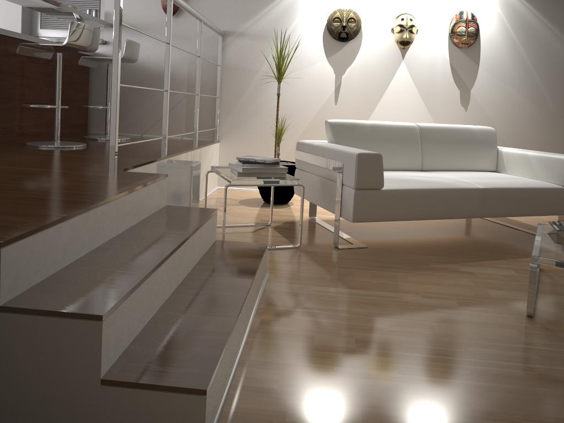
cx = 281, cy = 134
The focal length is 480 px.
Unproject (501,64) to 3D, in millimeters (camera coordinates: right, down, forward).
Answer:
(1986, -630, 4364)

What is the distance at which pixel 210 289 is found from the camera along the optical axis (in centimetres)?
168

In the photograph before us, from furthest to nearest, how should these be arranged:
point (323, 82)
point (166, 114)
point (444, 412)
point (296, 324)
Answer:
point (323, 82), point (166, 114), point (296, 324), point (444, 412)

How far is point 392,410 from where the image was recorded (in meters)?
1.30

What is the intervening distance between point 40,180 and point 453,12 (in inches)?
147

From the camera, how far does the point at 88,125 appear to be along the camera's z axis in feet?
15.5

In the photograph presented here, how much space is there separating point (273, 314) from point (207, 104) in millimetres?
2996

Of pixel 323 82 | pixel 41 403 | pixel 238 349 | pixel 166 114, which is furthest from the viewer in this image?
pixel 323 82

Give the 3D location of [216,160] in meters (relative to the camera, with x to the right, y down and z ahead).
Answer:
(-0.62, 0.24, 4.55)

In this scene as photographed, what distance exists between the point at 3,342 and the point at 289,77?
11.9 ft

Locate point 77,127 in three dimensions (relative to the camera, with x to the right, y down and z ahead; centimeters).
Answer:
(-189, -6, 446)

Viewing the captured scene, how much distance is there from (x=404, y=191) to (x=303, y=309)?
1.09m

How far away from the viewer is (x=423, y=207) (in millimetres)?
2794

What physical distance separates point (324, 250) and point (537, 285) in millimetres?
1078

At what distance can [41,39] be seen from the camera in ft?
12.4

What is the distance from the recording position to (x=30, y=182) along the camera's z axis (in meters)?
1.90

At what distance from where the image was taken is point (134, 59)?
4.20 meters

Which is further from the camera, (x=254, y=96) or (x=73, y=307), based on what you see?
(x=254, y=96)

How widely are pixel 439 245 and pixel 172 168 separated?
1700mm

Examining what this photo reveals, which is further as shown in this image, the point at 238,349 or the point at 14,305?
the point at 238,349

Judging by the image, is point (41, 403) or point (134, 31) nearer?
point (41, 403)

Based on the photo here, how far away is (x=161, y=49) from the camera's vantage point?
463cm

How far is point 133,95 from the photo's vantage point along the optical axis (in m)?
4.68
